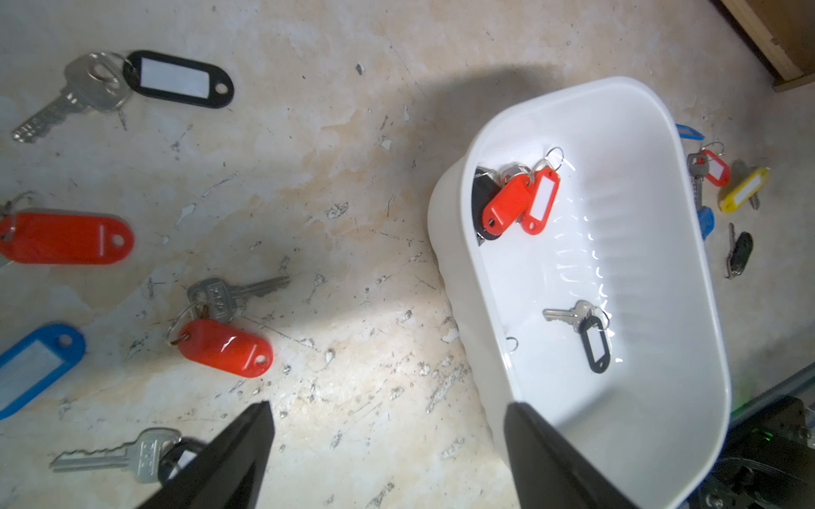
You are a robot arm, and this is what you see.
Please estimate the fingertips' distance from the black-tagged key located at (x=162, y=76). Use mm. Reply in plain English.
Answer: The straight-line distance between the gripper tips and the black-tagged key located at (x=162, y=76) is 191 mm.
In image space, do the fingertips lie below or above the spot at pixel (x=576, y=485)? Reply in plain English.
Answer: The fingertips appear above the spot at pixel (x=576, y=485) in the frame.
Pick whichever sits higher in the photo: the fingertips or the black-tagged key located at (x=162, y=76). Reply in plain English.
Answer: In the photo, the black-tagged key located at (x=162, y=76) appears higher than the fingertips.
